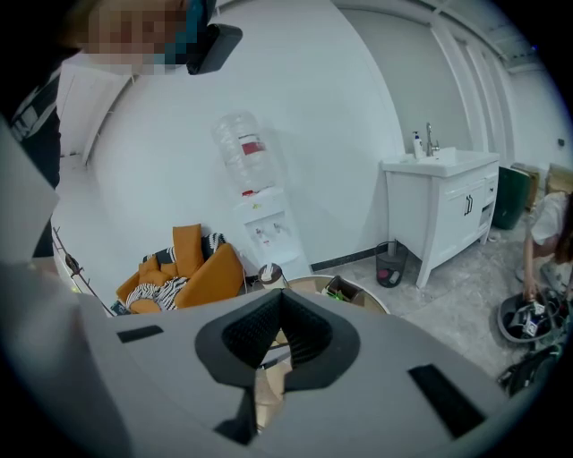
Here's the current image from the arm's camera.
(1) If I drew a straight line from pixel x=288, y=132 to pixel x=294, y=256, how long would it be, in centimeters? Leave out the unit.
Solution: 80.6
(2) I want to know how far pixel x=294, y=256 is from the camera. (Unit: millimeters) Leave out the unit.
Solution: 809
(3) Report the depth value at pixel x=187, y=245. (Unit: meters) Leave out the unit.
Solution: 1.038
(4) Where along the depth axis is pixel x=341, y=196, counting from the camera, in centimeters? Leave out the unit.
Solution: 93.0
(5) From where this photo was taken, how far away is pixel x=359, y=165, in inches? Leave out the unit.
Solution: 33.0
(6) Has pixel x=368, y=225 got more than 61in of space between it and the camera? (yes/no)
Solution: no
